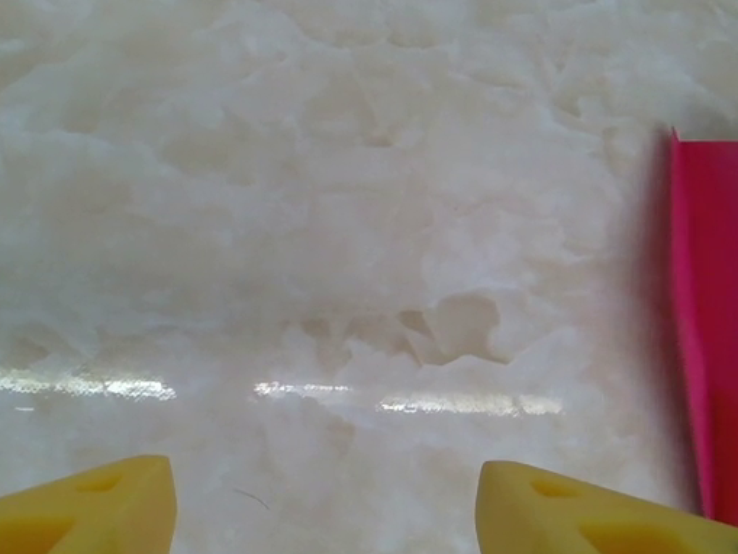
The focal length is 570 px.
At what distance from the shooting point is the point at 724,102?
26.9 centimetres

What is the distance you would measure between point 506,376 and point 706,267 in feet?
0.314

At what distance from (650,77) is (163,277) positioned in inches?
8.84

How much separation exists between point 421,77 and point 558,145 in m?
0.064

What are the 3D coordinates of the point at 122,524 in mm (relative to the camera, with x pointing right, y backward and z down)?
(-31, -69, 31)

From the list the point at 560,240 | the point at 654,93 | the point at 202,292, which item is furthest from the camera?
the point at 654,93

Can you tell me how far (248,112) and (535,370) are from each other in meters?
0.146

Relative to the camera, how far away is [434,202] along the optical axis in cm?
22.3

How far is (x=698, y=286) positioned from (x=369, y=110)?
151mm

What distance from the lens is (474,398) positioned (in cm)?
21.6

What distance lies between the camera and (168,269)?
0.193 m

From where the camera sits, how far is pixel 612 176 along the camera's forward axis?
0.247 meters

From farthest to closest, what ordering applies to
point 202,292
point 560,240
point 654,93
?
point 654,93, point 560,240, point 202,292

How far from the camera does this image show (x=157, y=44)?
8.02 inches

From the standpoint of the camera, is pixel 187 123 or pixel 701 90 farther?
pixel 701 90

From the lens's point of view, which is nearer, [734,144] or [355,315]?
[355,315]

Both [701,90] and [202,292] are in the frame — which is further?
[701,90]

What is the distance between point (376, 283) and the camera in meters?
0.212

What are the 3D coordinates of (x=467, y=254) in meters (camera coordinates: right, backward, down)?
(0.038, -0.224, -0.009)

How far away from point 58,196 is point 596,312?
207 mm

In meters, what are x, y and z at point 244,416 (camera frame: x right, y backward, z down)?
(-0.043, -0.193, 0.048)

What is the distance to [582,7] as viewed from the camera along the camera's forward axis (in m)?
0.256

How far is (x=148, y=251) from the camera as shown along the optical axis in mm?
192
